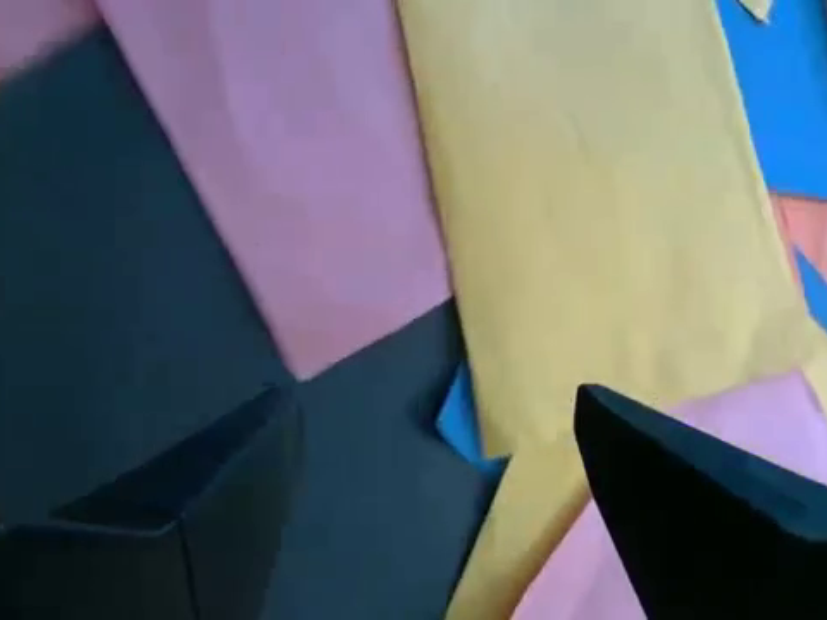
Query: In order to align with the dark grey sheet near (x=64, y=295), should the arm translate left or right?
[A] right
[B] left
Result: B
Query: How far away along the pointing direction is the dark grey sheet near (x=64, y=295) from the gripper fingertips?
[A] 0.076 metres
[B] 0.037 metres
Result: B
